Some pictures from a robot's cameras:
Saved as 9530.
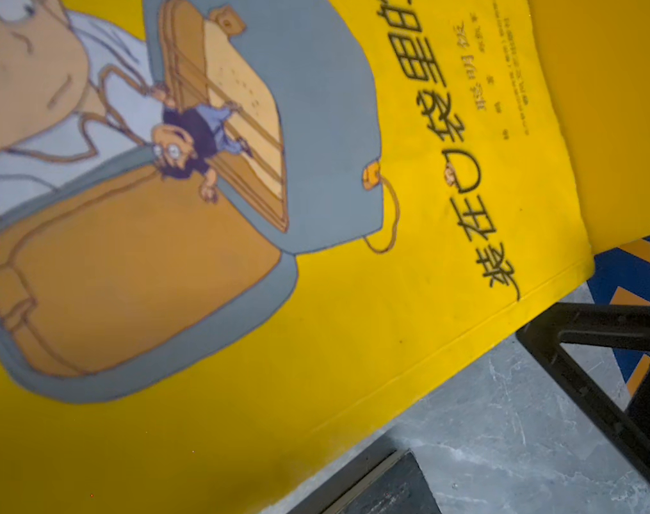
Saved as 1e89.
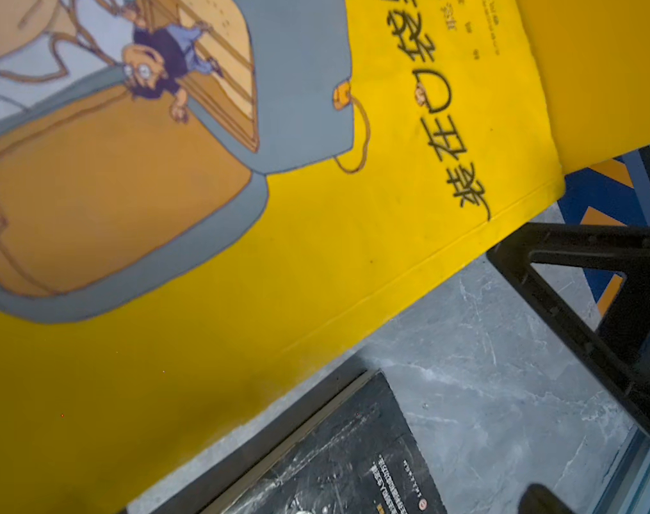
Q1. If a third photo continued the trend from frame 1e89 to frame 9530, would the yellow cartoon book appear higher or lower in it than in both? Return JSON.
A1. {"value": "lower"}

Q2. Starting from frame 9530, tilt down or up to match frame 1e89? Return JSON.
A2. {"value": "down"}

